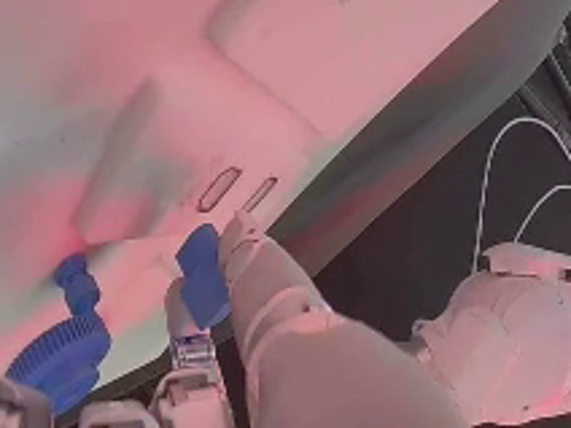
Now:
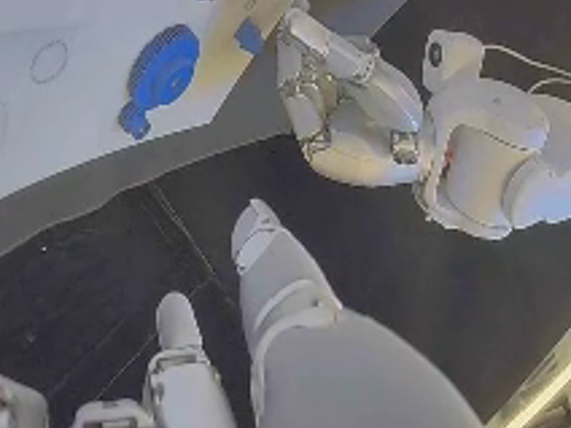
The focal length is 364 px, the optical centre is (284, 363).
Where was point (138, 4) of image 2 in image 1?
out of view
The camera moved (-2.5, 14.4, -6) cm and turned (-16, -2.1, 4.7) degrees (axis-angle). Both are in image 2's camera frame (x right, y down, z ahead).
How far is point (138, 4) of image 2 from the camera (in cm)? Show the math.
Same point in image 1: out of view, so can't triangulate
Depth by eye ≈ 16.9 cm
